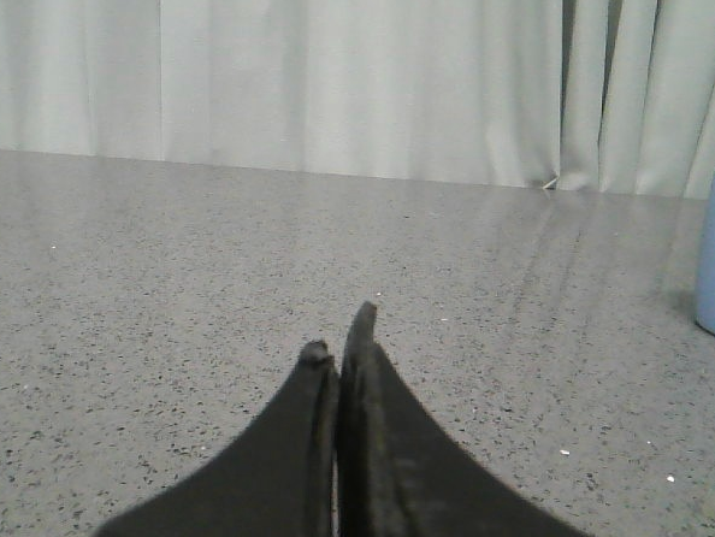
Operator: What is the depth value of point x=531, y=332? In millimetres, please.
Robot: about 385 millimetres
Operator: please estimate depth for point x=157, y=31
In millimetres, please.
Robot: about 709 millimetres
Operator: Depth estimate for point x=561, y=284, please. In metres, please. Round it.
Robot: about 0.47 metres
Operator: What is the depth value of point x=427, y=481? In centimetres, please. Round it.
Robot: about 7 centimetres
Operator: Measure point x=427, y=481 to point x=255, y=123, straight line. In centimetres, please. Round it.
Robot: about 73 centimetres
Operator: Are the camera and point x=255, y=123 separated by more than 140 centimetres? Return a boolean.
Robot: false
